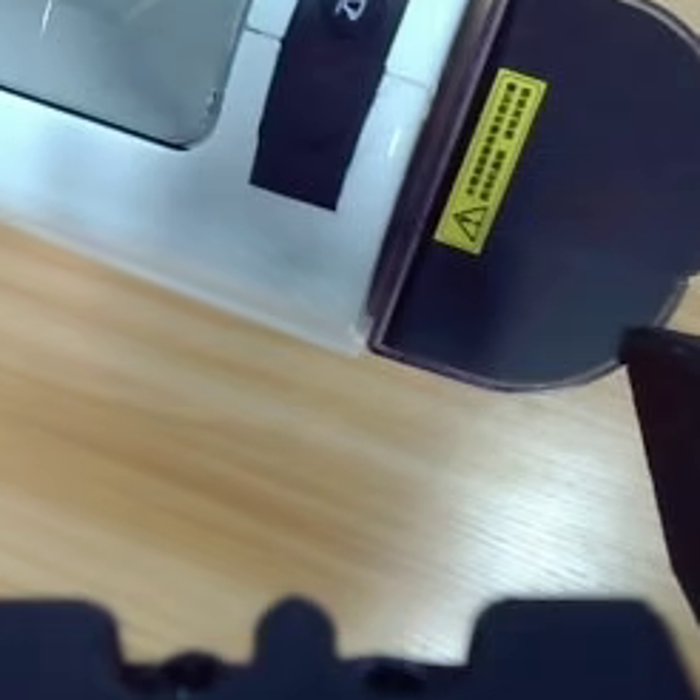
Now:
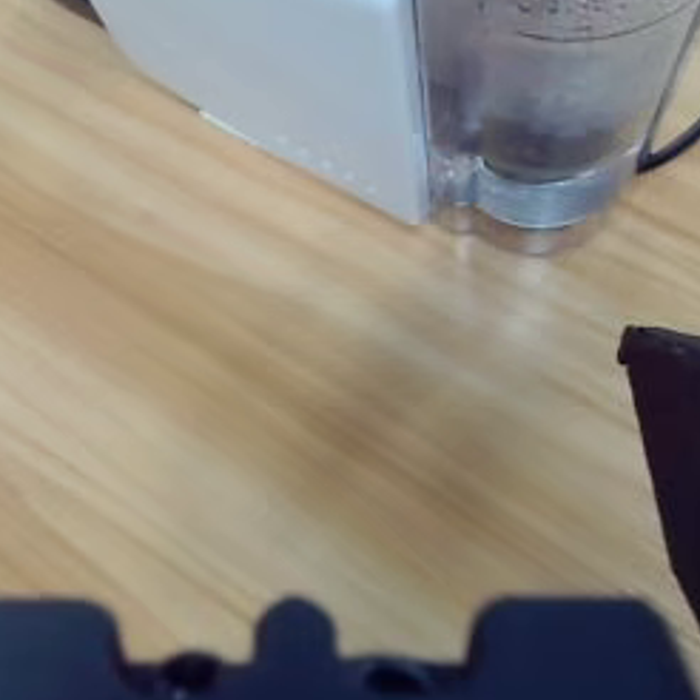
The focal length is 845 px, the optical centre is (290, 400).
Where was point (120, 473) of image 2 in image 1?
[168, 619]
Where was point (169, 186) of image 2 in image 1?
[126, 339]
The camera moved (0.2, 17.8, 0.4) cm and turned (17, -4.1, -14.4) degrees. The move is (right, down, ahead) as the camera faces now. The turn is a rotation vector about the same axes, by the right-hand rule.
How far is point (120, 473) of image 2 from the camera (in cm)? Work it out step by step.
Same point in image 1: (168, 619)
Lens distortion: small
Corrected for the turn = (168, 619) rotated by (-17, 4.1, 14.4) degrees = (127, 875)
Disparity in y = 875 - 473 = 402 px
Pixels from centre = 875 - 400 = 475 px
Depth = (focal length · move down - pixels from centre · move ahead) / disparity = (845 · 17.8 - 475 · 0.4) / 402 = (15041 - 190) / 402 = 14851 / 402 = 36.9 cm
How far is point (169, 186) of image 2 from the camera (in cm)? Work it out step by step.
Same point in image 1: (126, 339)
Lens distortion: small
Corrected for the turn = (126, 339) rotated by (-17, 4.1, 14.4) degrees = (174, 558)
Disparity in y = 558 - 186 = 372 px
Pixels from centre = 558 - 400 = 158 px
Depth = (focal length · move down - pixels from centre · move ahead) / disparity = (845 · 17.8 - 158 · 0.4) / 372 = (15041 - 63.2) / 372 = 14977.8 / 372 = 40.3 cm
